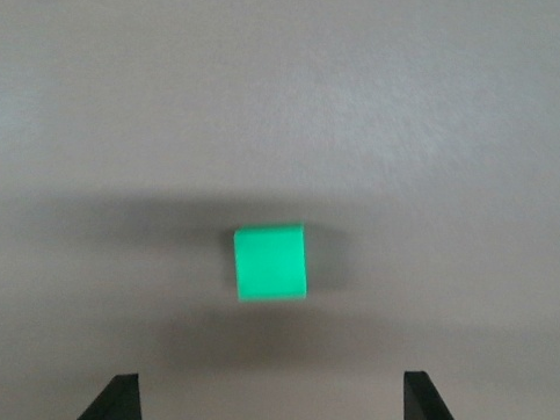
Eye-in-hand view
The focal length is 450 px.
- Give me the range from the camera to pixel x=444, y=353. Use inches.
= 10
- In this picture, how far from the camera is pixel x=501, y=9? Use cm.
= 23
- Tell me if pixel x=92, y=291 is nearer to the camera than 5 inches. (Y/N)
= N.
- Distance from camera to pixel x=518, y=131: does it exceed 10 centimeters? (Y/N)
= Y.
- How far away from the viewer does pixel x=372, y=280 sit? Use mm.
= 253
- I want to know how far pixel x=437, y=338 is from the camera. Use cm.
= 25
